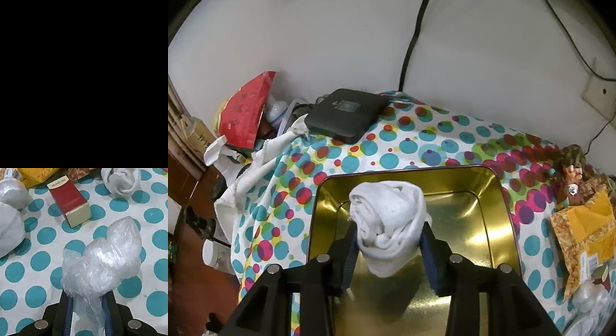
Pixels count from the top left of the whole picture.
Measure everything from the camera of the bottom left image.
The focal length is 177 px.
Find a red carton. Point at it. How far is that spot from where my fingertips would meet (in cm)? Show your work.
Where the fingertips would meet: pixel (88, 294), depth ~ 12.9 cm
Red carton: pixel (71, 203), depth ~ 18.7 cm
Forward = object depth - fingertip depth = 18.7 - 12.9 = 5.8 cm
Right of the fingertips ~ -1.8 cm
Down from the fingertips ~ -8.3 cm
Total distance = sqrt(forward**2 + right**2 + down**2) = sqrt(5.8**2 + (-1.8)**2 + (-8.3)**2) = 10.3 cm
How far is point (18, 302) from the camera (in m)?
0.168
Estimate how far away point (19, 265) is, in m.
0.190
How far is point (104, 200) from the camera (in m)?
0.219
